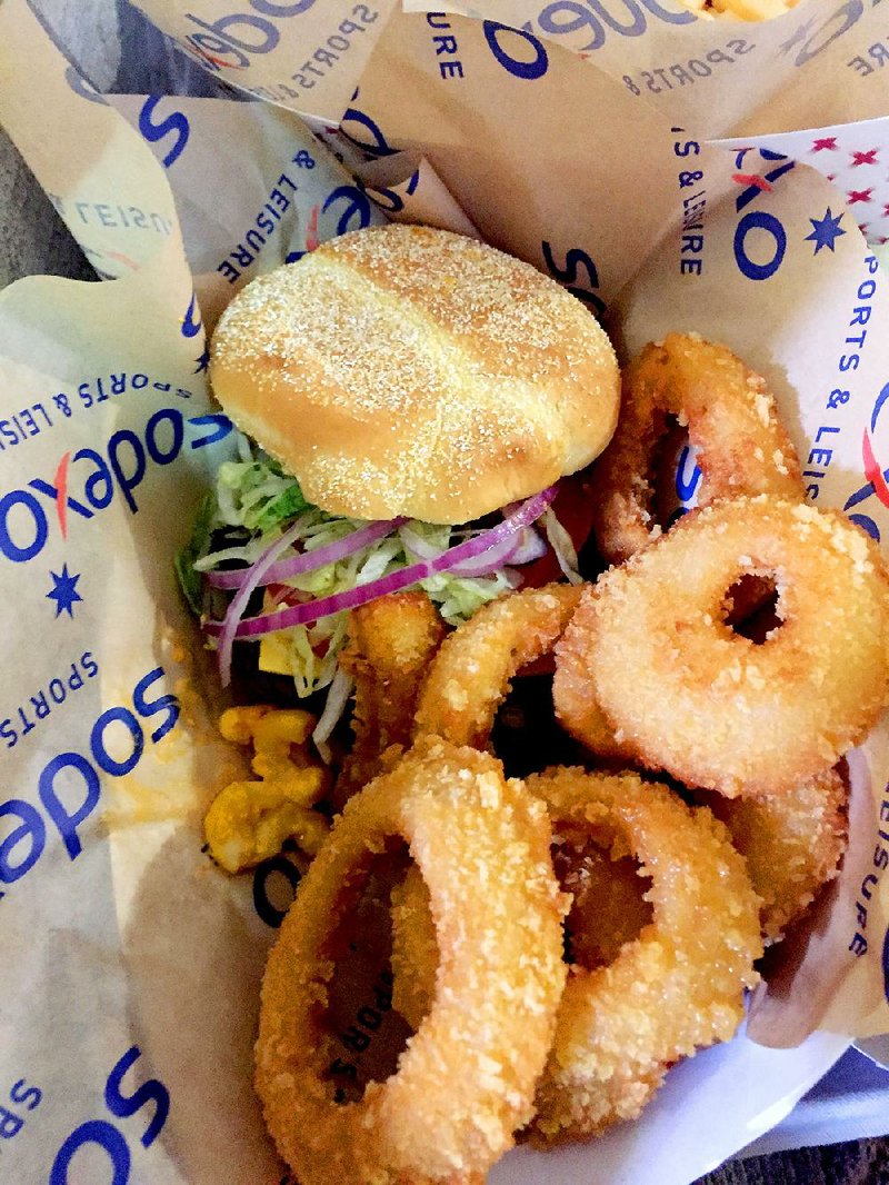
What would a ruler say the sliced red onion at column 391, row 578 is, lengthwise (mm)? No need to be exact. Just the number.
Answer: 101
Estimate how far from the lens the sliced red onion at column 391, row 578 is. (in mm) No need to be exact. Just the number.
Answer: 377
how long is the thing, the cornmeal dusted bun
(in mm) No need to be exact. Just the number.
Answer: 106
